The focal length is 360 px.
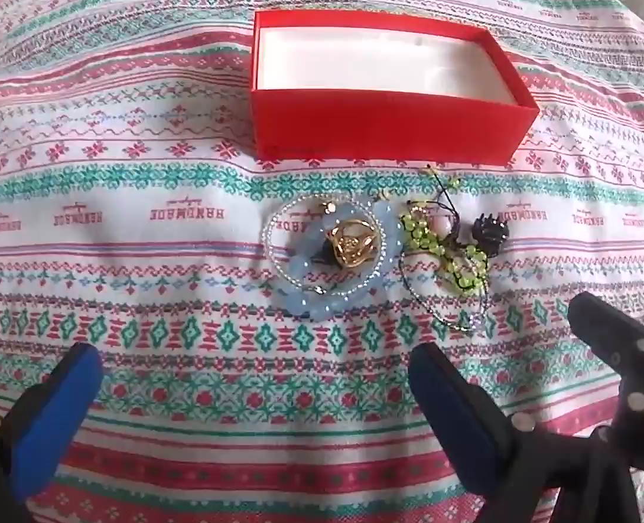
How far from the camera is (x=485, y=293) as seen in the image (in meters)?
0.20

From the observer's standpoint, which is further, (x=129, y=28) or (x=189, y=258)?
(x=129, y=28)

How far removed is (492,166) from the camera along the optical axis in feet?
0.78

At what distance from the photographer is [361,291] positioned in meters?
0.19

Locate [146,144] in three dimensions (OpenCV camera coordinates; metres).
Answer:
(-0.110, -0.076, 0.204)

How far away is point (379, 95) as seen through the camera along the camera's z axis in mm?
180

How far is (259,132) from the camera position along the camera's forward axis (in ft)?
0.66

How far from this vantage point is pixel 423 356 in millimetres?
107

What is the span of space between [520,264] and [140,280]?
226 mm

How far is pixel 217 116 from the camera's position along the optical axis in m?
0.22

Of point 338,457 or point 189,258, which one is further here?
point 189,258

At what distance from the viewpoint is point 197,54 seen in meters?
0.25

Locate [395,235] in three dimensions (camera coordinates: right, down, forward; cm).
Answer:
(4.2, -1.5, 20.6)

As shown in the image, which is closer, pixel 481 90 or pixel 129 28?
pixel 481 90

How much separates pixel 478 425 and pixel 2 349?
23.3cm

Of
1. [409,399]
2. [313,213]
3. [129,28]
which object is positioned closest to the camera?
[409,399]

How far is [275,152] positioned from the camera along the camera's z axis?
21.8 centimetres

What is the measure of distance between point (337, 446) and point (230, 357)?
0.214 feet

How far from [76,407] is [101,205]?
13.9 centimetres

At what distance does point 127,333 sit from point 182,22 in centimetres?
26.4

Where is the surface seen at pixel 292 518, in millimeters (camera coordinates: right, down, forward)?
(-7, 116, 135)

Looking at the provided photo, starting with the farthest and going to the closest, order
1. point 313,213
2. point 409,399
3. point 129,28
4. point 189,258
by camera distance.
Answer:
point 129,28 > point 313,213 > point 189,258 > point 409,399

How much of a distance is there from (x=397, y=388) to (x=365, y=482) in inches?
1.85
